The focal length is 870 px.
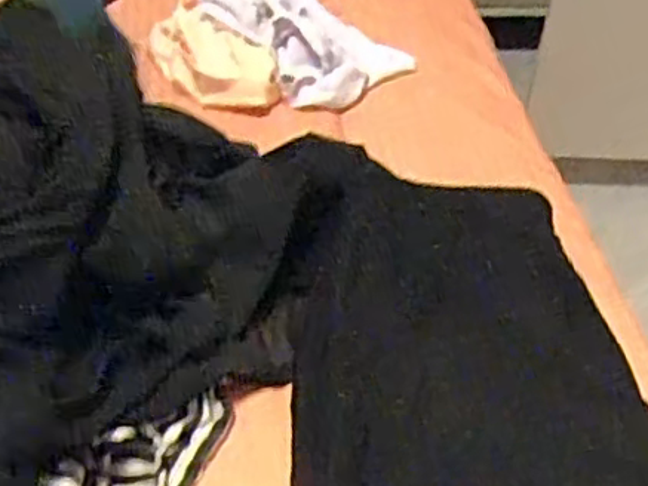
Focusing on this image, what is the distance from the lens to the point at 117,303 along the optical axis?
2.032 ft

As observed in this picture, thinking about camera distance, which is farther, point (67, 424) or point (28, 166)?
point (28, 166)

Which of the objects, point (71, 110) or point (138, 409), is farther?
point (71, 110)

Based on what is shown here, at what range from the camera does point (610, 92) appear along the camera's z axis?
1392 mm

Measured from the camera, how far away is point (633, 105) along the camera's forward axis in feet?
4.692

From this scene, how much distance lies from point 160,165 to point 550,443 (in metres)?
0.354

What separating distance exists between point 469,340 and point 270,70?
40.1cm

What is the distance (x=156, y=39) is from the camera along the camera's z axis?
97.0 centimetres

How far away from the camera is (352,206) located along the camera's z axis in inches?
27.95

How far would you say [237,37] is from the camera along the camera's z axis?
3.085ft

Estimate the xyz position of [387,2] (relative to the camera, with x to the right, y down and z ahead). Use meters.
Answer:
(0.079, -0.297, 1.092)

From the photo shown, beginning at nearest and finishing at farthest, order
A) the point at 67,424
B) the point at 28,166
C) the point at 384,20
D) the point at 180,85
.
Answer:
1. the point at 67,424
2. the point at 28,166
3. the point at 180,85
4. the point at 384,20

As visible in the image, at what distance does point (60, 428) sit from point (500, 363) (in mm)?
310

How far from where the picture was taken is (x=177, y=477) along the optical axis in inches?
22.07

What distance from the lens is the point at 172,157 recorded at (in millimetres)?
683

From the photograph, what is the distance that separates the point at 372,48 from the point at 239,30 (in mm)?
144

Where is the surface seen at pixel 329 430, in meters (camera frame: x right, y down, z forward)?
(0.004, 0.131, 0.605)

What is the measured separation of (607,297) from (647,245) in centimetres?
13.9

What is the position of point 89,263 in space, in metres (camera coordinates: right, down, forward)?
(-0.163, 0.014, 0.620)

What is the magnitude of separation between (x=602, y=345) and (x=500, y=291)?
8.9 cm

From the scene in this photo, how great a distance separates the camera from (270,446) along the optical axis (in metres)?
0.589

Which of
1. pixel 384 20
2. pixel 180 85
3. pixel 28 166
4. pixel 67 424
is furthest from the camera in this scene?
pixel 384 20

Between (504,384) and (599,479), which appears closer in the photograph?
(599,479)
